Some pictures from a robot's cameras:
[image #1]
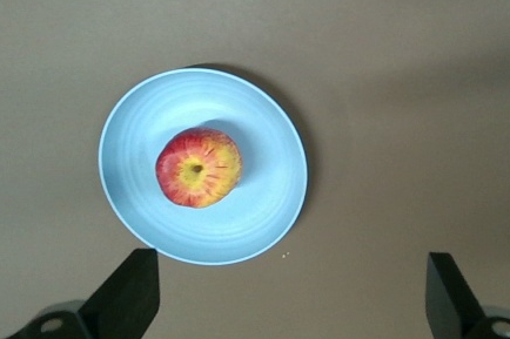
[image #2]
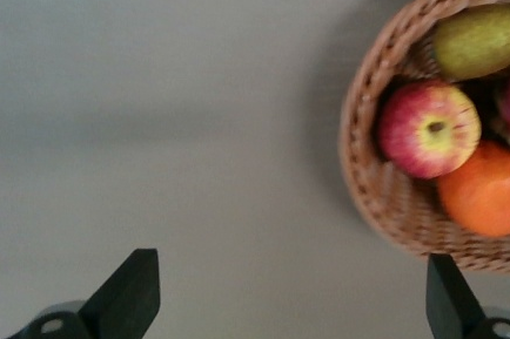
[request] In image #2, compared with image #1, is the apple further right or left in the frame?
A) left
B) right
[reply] B
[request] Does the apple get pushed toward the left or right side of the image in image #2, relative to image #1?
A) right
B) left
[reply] A
